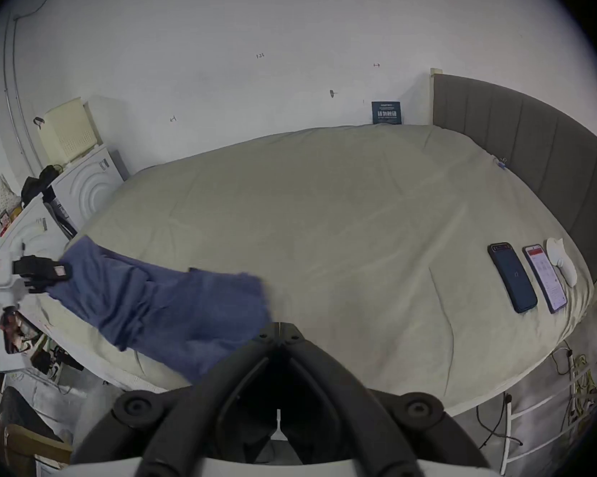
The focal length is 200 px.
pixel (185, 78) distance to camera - 81.0 centimetres
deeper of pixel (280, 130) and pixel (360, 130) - Pixel (280, 130)
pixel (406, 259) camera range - 31.6 centimetres
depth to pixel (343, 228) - 38.9 centimetres
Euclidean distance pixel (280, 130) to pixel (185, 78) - 67.5 centimetres
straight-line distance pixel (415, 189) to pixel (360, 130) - 59.2 centimetres
